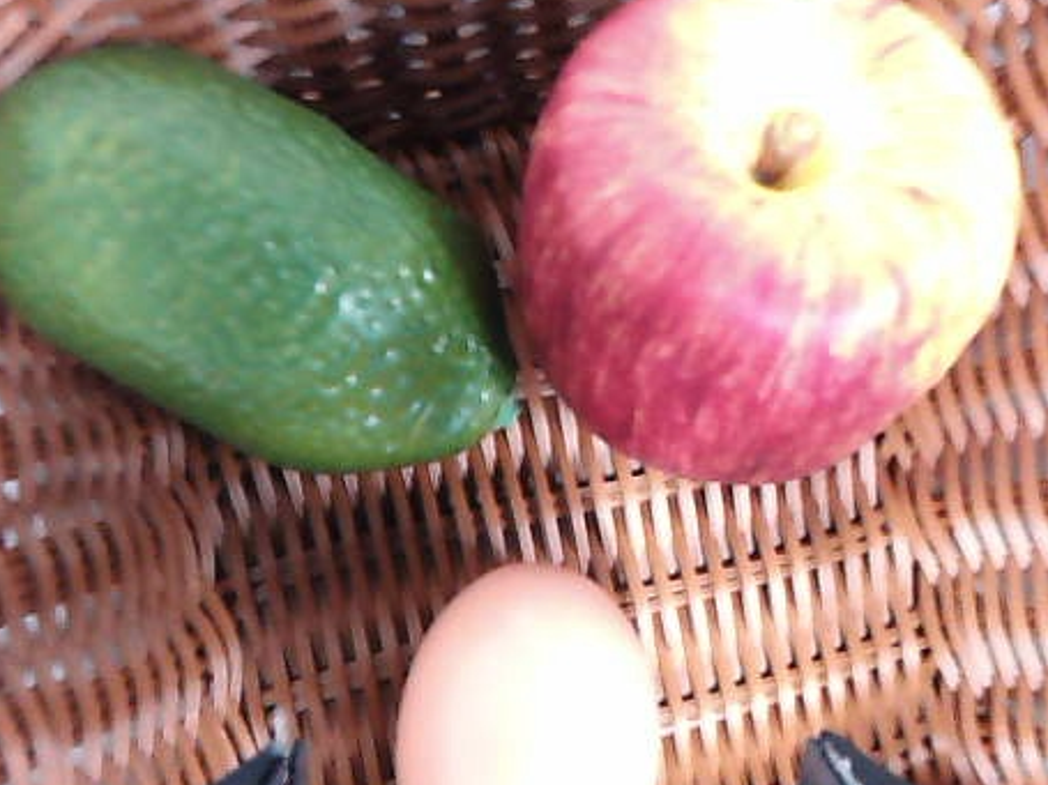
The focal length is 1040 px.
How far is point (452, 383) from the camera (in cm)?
15.8
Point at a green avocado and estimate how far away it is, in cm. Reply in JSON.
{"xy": [190, 229], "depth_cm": 13.9}
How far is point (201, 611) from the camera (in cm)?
18.9
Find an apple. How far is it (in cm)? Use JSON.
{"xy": [768, 231], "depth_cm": 12.8}
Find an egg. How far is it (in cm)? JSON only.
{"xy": [526, 723], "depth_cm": 15.9}
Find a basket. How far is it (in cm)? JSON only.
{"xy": [1019, 597], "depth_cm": 18.3}
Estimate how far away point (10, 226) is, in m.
0.14
